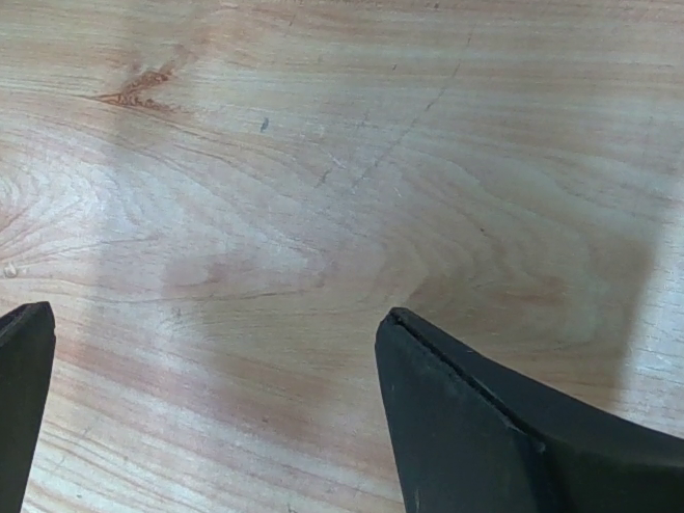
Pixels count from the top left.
depth at pixel (x=84, y=484): 0.185 metres
pixel (x=657, y=119) camera range: 0.146 metres
viewer distance to pixel (x=138, y=56): 0.172 metres
pixel (x=427, y=398) camera distance: 0.119 metres
depth reading for pixel (x=646, y=439): 0.085 metres
camera-to-pixel (x=577, y=355) distance: 0.153 metres
